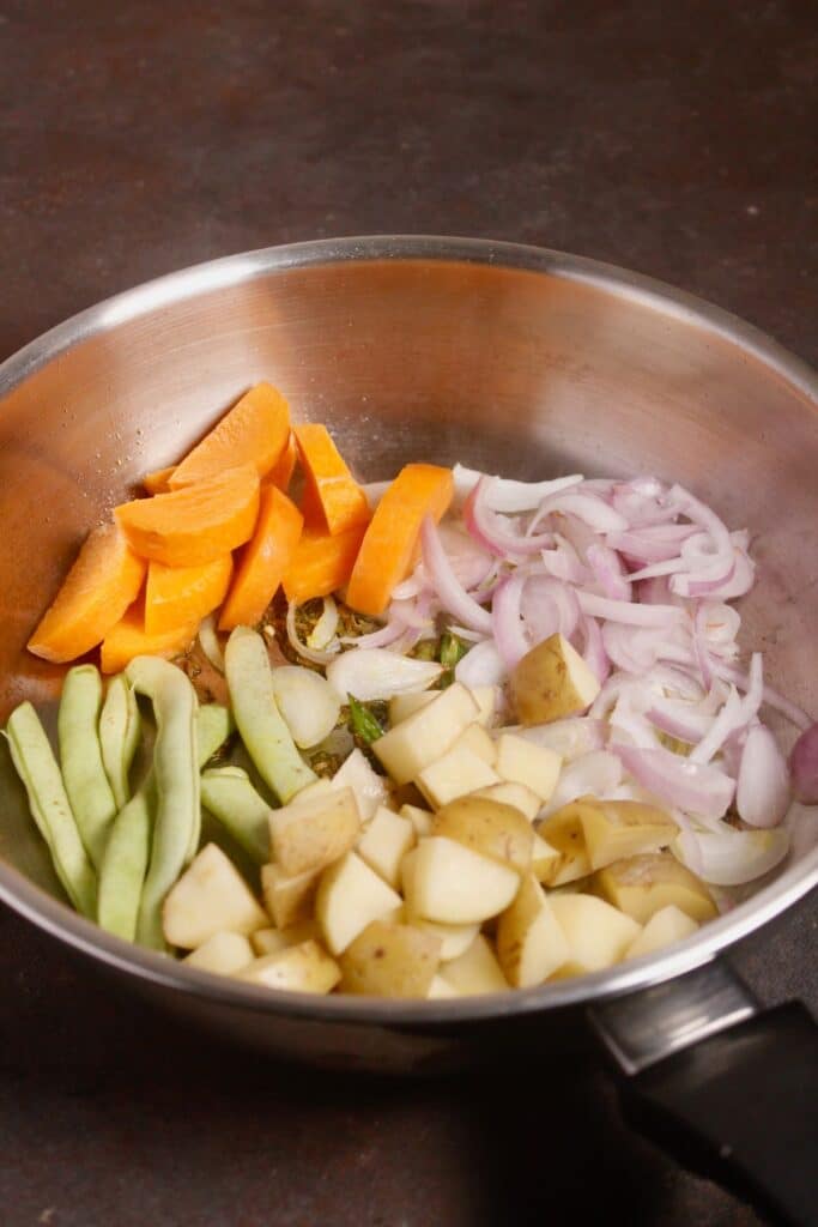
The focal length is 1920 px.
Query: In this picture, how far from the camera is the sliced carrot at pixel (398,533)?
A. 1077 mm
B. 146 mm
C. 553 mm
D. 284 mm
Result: C
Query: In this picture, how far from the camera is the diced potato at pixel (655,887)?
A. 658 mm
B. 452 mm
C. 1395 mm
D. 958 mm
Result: B
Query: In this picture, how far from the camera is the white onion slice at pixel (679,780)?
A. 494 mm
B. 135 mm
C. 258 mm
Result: A
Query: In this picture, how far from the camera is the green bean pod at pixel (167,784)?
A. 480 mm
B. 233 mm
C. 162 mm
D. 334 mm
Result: A
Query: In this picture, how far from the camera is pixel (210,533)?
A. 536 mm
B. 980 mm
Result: A
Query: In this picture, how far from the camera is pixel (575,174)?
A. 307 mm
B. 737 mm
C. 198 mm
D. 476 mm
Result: B
